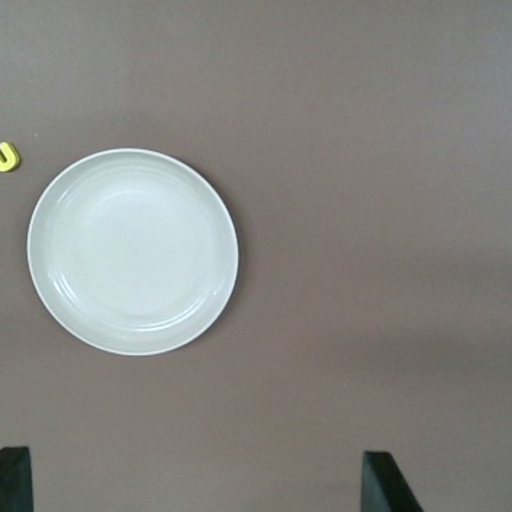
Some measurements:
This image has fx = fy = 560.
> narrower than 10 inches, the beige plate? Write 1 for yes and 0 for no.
1
